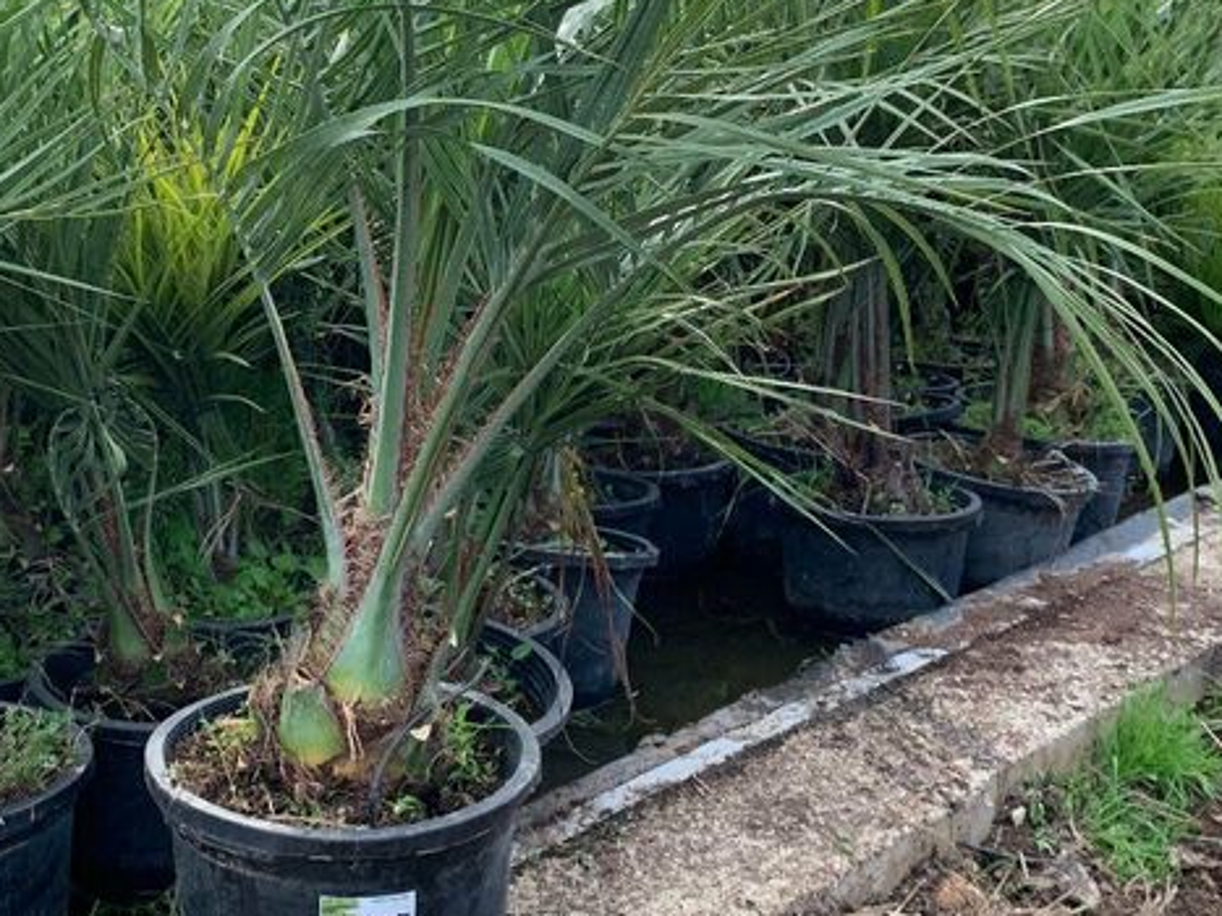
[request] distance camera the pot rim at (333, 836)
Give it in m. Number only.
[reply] 1.99
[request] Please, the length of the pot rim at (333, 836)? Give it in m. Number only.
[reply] 0.33
